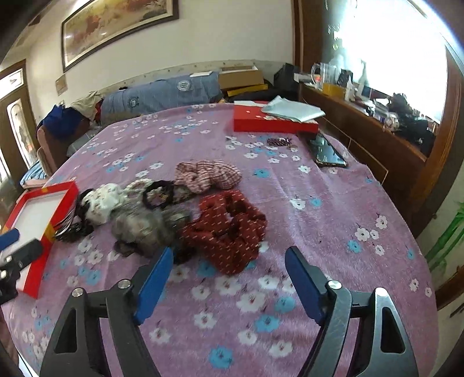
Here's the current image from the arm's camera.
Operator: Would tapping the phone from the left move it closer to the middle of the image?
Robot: No
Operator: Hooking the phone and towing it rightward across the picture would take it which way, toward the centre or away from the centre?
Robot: Away from the centre
